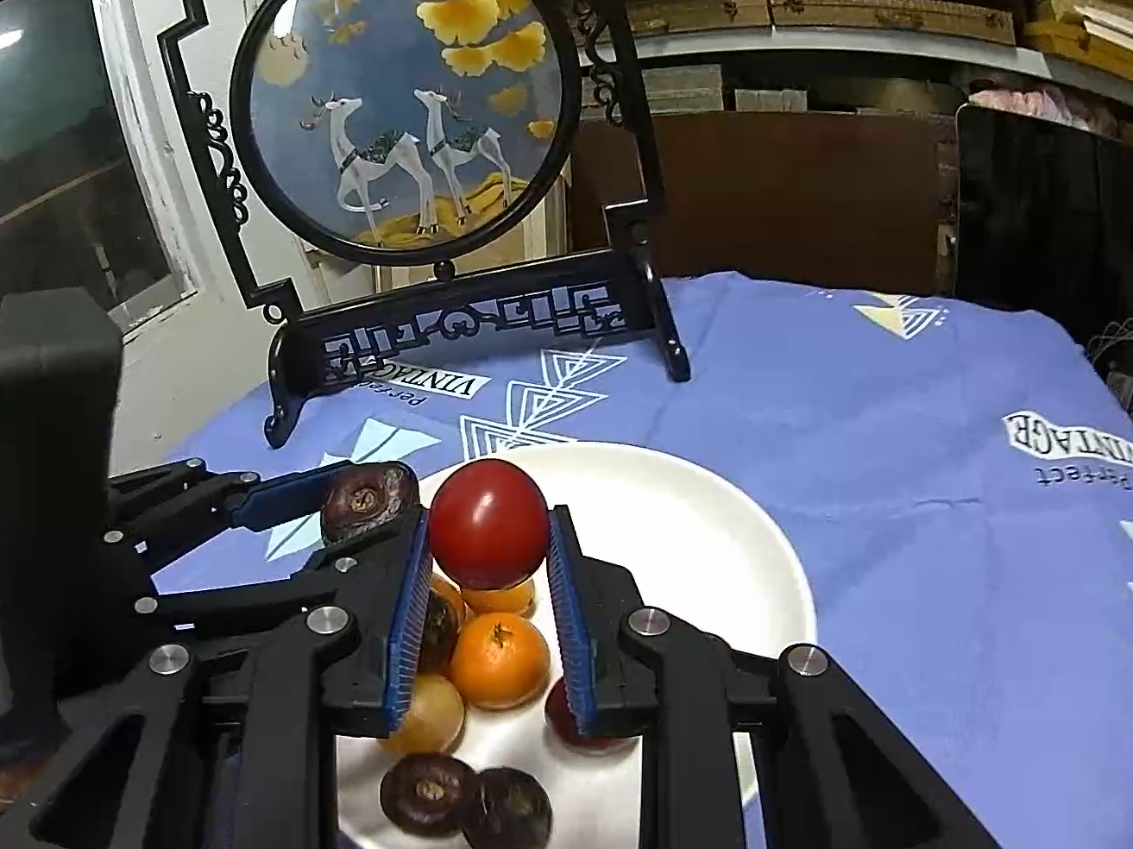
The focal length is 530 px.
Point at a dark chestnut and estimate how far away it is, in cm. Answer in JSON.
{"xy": [368, 498], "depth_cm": 19.2}
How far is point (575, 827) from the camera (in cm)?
15.5
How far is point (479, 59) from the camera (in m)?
0.369
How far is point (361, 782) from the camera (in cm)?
18.0
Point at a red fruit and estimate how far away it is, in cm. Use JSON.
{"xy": [488, 517], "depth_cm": 10.7}
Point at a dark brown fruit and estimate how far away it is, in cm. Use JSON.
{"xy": [508, 817], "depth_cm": 14.2}
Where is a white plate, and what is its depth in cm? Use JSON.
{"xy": [704, 552], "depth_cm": 25.6}
